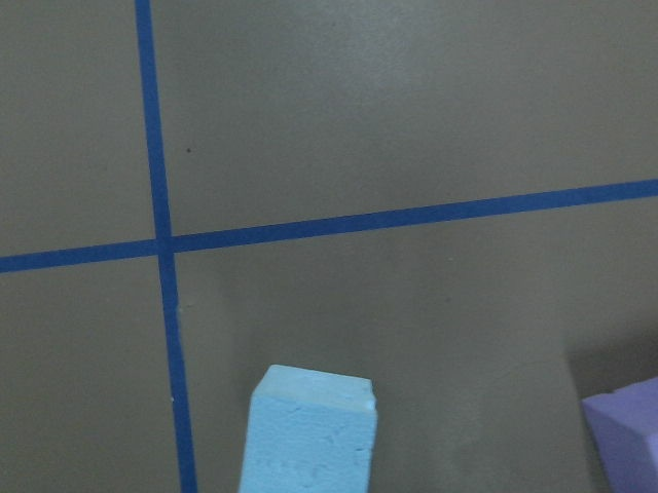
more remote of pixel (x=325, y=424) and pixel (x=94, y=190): pixel (x=94, y=190)
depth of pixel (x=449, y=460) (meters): 0.270
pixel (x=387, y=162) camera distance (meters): 0.282
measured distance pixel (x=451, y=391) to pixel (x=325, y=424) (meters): 0.093
